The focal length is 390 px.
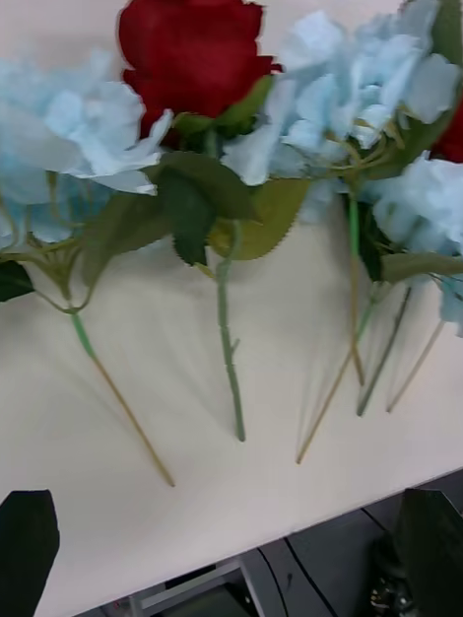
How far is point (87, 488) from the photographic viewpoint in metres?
0.273

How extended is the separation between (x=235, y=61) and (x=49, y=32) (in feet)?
0.342

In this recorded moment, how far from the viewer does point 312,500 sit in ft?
1.337

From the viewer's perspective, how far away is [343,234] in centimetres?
34.2

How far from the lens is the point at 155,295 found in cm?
26.6

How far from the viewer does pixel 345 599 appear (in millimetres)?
1927

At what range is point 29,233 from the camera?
0.697 feet

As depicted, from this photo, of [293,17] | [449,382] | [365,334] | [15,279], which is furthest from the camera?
[449,382]

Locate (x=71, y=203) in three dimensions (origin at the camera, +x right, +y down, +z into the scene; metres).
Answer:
(-0.087, -0.057, 0.208)

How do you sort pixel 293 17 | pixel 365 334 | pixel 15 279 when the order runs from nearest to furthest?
pixel 15 279 → pixel 293 17 → pixel 365 334

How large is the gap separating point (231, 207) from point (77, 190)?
0.271 ft

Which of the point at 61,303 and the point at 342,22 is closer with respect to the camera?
the point at 61,303

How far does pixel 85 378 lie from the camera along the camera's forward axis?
25.5 cm

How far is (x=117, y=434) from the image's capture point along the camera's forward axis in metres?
0.276

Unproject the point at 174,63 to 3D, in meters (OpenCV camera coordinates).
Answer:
(-0.026, -0.113, 0.177)

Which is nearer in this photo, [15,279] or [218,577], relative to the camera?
[15,279]

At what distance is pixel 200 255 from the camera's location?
0.696 ft

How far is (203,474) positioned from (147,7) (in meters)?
0.315

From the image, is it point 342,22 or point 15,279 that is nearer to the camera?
point 15,279

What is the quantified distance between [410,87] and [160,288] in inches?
7.50

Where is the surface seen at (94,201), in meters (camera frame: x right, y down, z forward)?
(-0.076, -0.059, 0.212)

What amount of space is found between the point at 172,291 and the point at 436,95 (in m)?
0.193

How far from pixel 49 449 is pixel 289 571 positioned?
5.773ft
